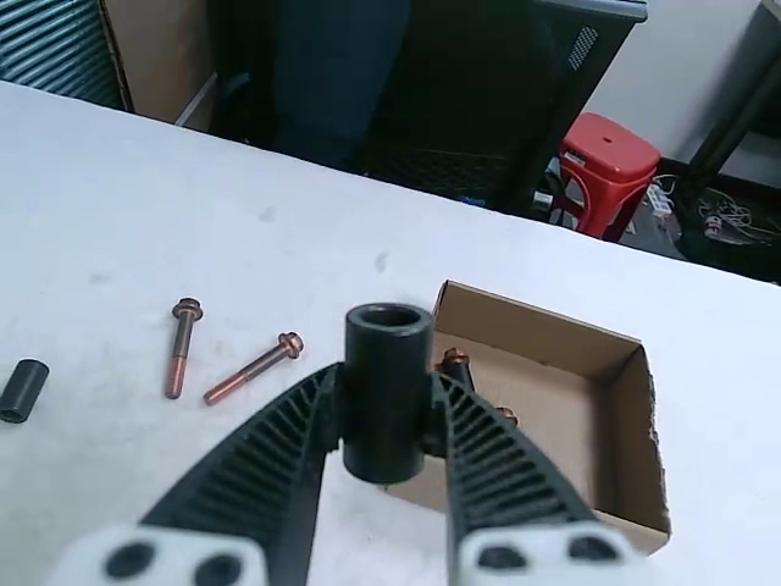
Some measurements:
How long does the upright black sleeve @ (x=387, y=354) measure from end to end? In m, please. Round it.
0.04 metres end to end.

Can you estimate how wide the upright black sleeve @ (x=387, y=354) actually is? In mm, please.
Just about 20 millimetres.

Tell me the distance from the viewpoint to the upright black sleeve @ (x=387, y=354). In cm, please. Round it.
Maybe 12 centimetres.

